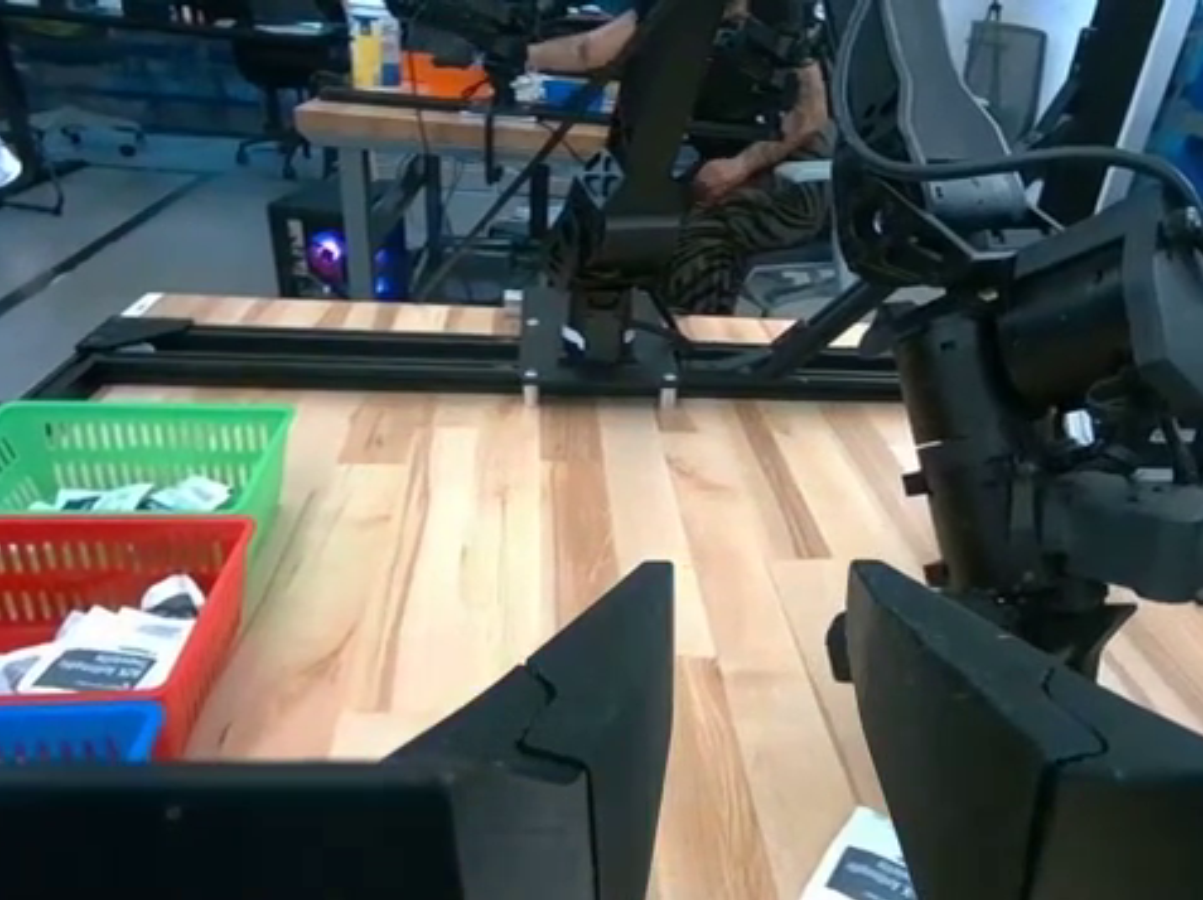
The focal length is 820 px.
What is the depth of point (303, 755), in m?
0.339
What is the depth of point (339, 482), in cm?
51.3
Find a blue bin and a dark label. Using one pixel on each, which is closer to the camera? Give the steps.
Blue bin: pixel (66, 732), depth ~ 27.8 cm
Dark label: pixel (89, 669), depth ~ 31.7 cm
Compare the depths: 27.8 < 31.7
Closer: blue bin
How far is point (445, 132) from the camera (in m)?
1.671
